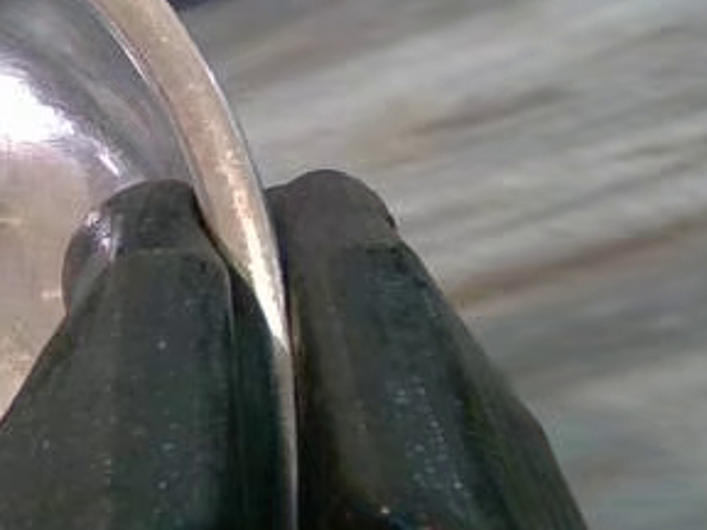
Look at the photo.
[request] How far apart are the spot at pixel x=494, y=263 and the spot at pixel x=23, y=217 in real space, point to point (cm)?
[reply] 12.0
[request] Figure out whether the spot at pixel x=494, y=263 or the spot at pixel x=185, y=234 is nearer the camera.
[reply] spot at pixel x=185, y=234
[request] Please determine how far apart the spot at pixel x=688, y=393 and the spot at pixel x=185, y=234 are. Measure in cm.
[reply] 13.5
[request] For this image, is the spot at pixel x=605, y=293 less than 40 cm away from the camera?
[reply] Yes.
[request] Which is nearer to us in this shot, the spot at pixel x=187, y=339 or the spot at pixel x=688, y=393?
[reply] spot at pixel x=187, y=339
